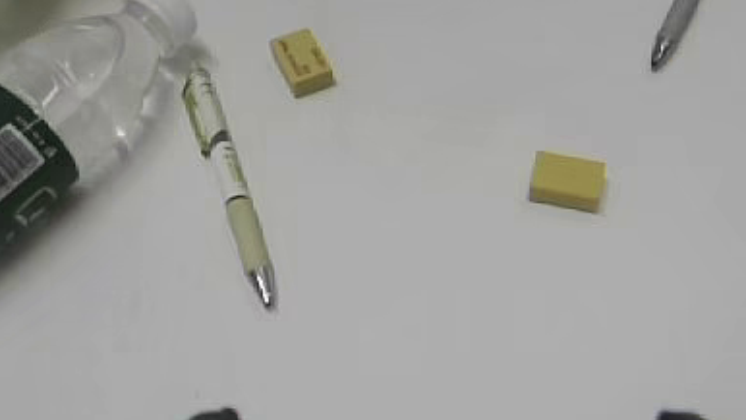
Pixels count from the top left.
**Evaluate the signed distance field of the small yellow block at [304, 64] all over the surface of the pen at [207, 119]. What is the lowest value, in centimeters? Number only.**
3.2

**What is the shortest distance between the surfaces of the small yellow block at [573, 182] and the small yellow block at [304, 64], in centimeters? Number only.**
10.7

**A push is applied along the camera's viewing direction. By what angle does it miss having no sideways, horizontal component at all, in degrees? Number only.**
36

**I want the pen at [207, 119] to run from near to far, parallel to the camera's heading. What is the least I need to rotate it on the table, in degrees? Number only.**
14

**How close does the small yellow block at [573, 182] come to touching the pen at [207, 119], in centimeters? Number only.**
11.6

